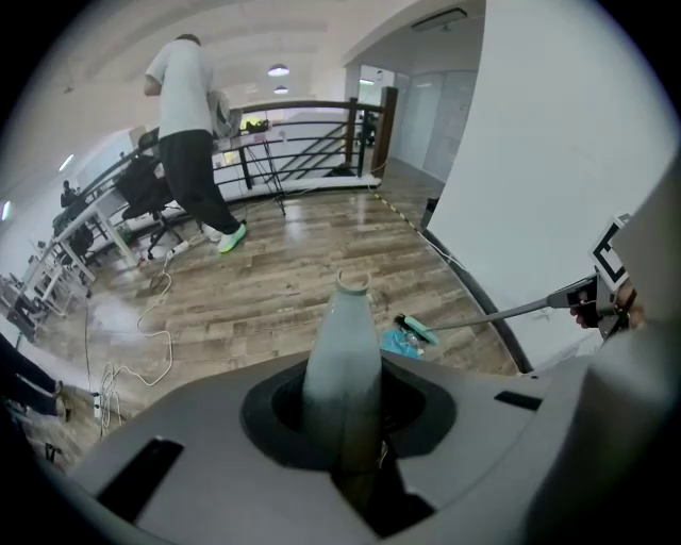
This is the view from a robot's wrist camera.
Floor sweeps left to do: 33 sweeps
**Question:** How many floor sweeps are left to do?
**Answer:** There are 33 sweeps left to do.

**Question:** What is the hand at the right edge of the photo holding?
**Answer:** It is holding the dark handle of a tool with a long grey rod.

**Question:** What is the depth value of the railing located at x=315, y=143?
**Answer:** 242 cm

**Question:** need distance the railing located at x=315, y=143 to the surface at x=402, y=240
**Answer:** 256 cm

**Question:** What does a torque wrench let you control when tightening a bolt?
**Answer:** It lets you control how much turning force is applied to the bolt.

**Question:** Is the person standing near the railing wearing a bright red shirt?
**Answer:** No, the shirt is white.

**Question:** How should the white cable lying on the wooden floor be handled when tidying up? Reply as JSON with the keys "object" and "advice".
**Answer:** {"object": "white cable", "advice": "Unplug it by the plug rather than pulling the cord, then coil it loosely so nobody trips on it."}

